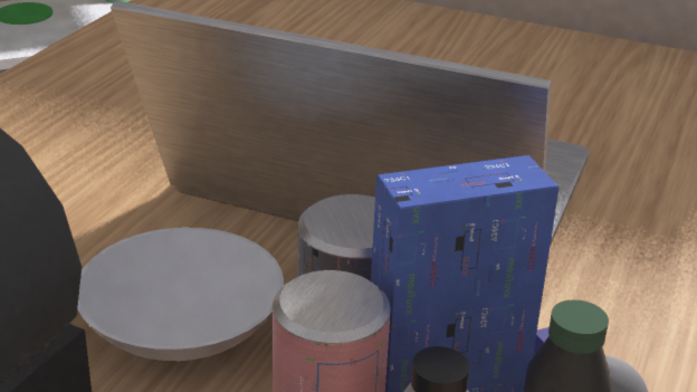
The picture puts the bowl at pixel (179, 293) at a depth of 0.798 meters.
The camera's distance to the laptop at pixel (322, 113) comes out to 0.779 meters.
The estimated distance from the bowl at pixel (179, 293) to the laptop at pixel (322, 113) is 0.171 meters.
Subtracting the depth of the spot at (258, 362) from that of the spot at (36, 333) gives -0.447 meters.
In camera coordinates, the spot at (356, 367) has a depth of 0.586 meters.
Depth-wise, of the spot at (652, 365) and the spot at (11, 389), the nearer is the spot at (11, 389).
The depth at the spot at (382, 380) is 0.612 meters.
